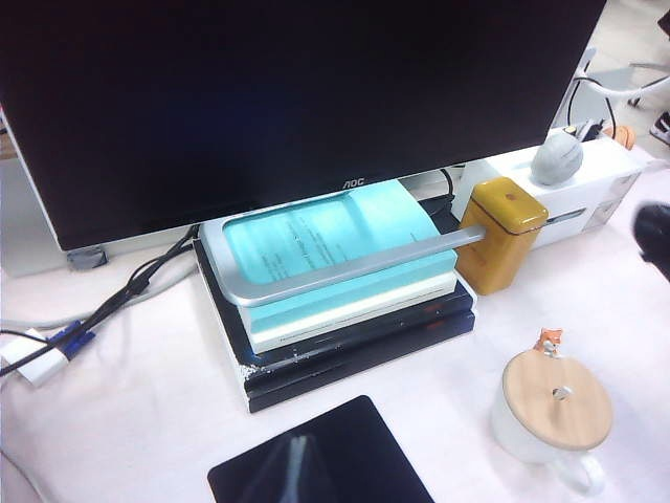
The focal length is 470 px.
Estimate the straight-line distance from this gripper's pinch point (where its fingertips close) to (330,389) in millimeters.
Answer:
448

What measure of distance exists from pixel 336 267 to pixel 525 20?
29.6 centimetres

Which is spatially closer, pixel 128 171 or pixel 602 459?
pixel 128 171

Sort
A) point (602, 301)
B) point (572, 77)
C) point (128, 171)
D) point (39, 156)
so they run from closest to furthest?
point (39, 156) < point (128, 171) < point (572, 77) < point (602, 301)

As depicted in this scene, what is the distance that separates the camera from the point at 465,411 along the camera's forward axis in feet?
1.727

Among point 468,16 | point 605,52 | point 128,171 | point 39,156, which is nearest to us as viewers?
point 39,156

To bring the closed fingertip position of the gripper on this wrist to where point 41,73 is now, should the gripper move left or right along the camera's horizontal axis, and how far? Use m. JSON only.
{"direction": "left", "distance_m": 0.175}

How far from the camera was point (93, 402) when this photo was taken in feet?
1.610

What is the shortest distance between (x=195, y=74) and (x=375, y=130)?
17.4 centimetres

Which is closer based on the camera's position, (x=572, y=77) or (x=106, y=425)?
(x=106, y=425)

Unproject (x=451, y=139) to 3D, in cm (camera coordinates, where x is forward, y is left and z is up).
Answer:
(50.3, -11.4, 11.9)

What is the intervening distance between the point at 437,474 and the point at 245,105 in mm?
390

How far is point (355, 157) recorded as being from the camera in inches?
18.07

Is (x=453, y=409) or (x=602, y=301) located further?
(x=602, y=301)

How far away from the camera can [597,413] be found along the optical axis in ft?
1.477

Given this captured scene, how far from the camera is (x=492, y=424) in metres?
0.513

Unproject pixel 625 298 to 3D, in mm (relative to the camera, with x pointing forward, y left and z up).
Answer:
(673, -397, -64)

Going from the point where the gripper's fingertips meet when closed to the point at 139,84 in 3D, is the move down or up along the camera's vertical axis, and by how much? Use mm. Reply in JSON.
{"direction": "up", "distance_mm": 151}

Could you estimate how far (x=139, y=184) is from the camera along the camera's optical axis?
375 millimetres

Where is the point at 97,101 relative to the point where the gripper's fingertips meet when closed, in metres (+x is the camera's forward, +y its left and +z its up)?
(0.221, 0.153, 0.138)

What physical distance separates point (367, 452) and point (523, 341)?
0.253 metres

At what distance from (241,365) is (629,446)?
0.427 m

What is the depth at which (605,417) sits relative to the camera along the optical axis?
447mm

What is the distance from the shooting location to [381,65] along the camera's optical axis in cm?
39.7

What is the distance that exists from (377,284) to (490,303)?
199 millimetres

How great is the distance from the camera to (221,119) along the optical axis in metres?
0.366

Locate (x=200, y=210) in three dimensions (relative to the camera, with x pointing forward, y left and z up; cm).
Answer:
(42.0, 12.7, 3.8)
